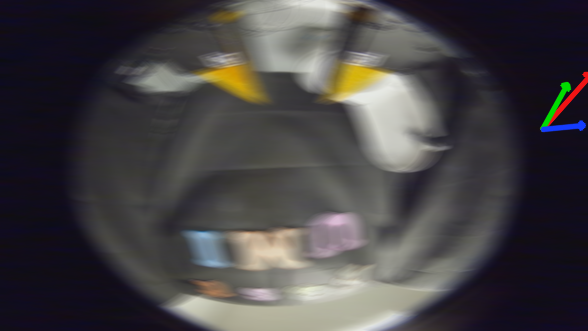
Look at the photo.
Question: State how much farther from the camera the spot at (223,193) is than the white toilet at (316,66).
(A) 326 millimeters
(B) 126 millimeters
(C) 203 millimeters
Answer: A

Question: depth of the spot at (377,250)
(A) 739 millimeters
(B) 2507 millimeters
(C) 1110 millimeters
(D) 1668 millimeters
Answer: A

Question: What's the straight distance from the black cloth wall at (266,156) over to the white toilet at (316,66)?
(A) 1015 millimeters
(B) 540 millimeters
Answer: B

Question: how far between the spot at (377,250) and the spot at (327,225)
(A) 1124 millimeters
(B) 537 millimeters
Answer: B

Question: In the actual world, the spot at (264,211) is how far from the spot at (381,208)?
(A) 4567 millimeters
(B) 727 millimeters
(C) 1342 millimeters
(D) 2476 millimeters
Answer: B

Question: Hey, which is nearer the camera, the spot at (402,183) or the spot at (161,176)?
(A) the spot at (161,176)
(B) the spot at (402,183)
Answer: A

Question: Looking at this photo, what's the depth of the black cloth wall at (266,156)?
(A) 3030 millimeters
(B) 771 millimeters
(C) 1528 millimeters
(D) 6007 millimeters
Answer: B

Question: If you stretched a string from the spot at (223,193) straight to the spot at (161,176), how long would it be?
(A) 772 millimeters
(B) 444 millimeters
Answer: B

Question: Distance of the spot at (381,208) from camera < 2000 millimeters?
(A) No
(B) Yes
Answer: B

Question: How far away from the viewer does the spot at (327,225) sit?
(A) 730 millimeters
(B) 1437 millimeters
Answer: A

